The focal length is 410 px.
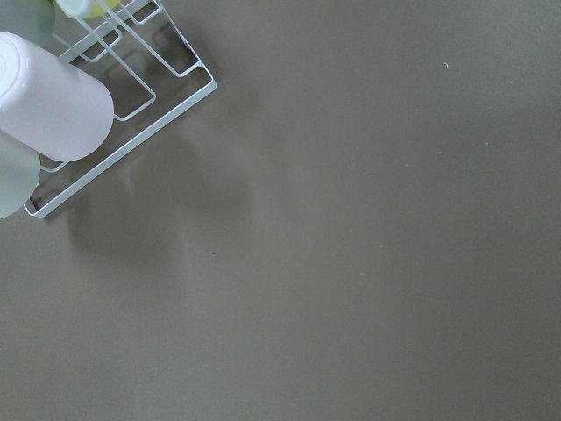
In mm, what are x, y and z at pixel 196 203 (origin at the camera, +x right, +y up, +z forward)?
(-83, 10, 401)

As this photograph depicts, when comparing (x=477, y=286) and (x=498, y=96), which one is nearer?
(x=477, y=286)

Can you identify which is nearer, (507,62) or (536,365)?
(536,365)

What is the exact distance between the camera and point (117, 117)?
0.412m

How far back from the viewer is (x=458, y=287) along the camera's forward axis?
0.359 meters

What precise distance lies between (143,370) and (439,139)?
0.352 meters

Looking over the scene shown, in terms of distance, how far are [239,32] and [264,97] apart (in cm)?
7.9

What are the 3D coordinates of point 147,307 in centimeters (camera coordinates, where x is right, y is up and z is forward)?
(-12.8, -9.1, 39.1)

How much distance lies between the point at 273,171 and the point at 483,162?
0.639ft

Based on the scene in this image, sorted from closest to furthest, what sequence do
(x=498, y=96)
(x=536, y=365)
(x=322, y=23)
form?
(x=536, y=365) < (x=498, y=96) < (x=322, y=23)

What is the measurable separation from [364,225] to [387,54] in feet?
0.564

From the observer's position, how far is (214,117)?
0.414 m

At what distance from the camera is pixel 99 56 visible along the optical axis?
0.434m

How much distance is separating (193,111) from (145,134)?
5.4 centimetres

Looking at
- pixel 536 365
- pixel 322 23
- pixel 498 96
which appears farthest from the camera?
pixel 322 23

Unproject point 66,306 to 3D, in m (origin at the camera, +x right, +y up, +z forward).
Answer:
(-0.211, -0.092, 0.401)

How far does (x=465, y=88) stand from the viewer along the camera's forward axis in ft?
1.269

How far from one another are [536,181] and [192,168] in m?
0.321

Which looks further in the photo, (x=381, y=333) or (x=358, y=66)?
(x=358, y=66)

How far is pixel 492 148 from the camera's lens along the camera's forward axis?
1.229 feet

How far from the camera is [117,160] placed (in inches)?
16.43

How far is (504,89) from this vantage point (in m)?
0.382

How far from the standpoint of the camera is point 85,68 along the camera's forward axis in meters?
0.439
